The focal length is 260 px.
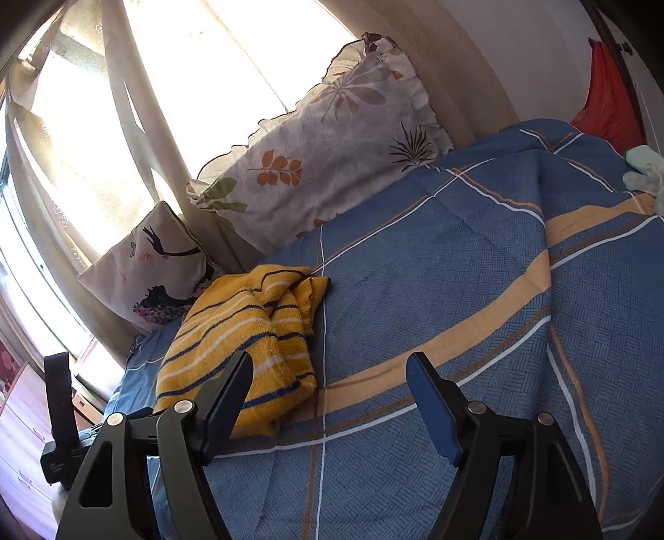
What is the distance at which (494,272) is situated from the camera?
6.76 inches

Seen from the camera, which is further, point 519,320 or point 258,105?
point 258,105

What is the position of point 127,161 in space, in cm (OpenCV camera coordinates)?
(-50.6, -28.2, 45.1)

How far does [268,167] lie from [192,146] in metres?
0.195

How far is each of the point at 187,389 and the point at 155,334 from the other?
48.0cm

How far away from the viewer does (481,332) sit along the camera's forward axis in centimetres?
14.4

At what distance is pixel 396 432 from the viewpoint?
127 mm

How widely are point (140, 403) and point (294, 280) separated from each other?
0.422 m

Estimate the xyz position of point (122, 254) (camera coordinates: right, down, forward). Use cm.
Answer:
(-45.3, -4.1, 42.5)

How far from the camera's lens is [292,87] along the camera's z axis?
0.394 m

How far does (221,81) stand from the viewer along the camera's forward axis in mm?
373

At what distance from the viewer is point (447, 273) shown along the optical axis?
205 millimetres

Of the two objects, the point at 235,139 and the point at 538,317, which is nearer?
the point at 538,317

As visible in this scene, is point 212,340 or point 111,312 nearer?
point 212,340

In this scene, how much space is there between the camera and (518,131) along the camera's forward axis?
0.958 ft

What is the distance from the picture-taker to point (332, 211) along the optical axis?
469mm

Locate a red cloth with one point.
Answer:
[606, 96]

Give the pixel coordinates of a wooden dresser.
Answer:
[18,441]

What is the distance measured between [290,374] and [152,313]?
551mm

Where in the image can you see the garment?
(245, 344)

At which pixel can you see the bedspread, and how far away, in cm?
[480, 289], 17.1 cm
